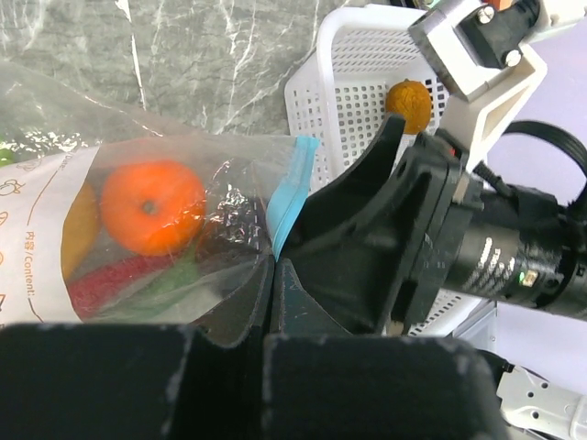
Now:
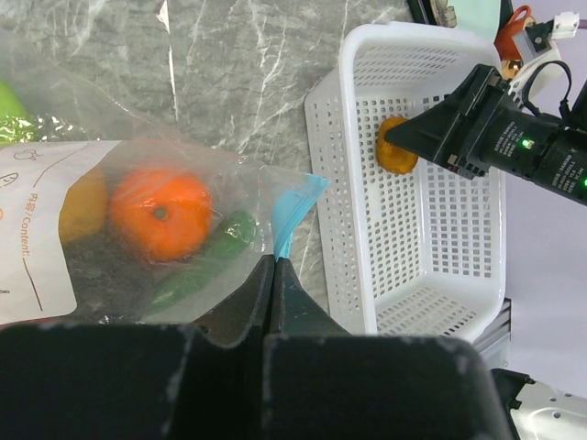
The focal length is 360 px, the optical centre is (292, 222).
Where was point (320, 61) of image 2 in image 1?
[294, 45]
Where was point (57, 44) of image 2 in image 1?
[7, 37]
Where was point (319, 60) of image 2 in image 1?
[292, 44]
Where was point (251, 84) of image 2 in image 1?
[222, 72]
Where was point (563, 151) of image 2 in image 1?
moved
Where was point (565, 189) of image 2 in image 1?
moved
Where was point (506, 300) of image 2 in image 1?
hidden
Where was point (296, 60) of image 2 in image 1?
[268, 44]
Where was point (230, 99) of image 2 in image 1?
[201, 89]
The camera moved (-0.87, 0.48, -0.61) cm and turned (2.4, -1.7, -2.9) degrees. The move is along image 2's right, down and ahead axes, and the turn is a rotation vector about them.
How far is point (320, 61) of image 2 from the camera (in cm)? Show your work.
Same point in image 1: (294, 45)
Lens distortion: small
Corrected for the turn = (294, 45) rotated by (-2.4, 1.7, 2.9) degrees = (313, 64)
Disparity in x = 313 - 320 = -7 px, too small to triangulate
Estimated depth ≈ 39.5 cm
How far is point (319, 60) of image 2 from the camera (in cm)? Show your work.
Same point in image 1: (292, 44)
Lens distortion: small
Corrected for the turn = (292, 44) rotated by (-2.4, 1.7, 2.9) degrees = (311, 63)
Disparity in x = 311 - 319 = -8 px, too small to triangulate
Estimated depth ≈ 39.4 cm
